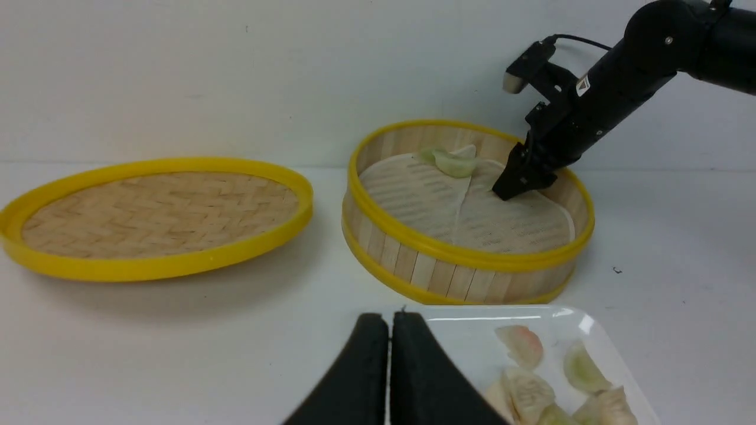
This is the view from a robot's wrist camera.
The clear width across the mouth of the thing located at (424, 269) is 248mm.
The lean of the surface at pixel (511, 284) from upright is 2°.
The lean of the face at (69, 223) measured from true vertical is 75°.
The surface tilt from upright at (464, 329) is 71°.
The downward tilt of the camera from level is 35°.
